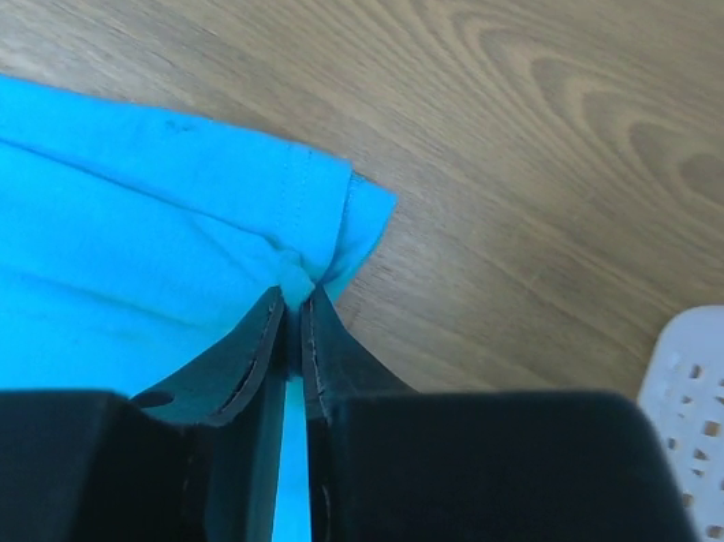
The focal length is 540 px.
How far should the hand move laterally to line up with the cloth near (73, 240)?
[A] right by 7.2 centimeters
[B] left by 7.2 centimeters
B
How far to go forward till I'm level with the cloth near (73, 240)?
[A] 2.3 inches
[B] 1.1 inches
B
